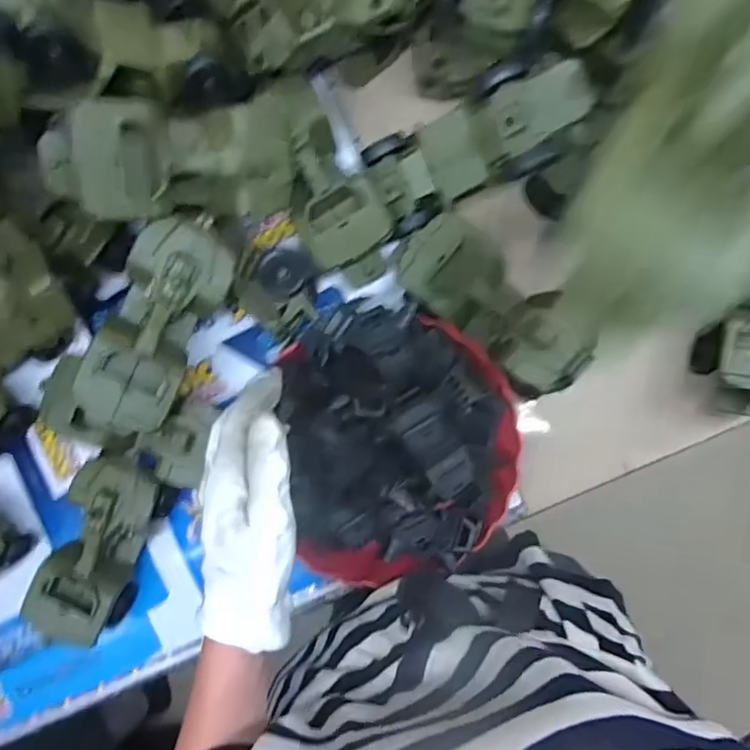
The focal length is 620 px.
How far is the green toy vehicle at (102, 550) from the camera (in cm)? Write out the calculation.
Endpoints: (134, 460), (59, 644)
Physical size ≈ 18.7 cm
Size in the image = sqrt((134 - 59)^2 + (644 - 460)^2) = 199 px
Distance from the camera = focal length * physical size / size in the image = 620 * 18.7 / 199 = 58.3 cm
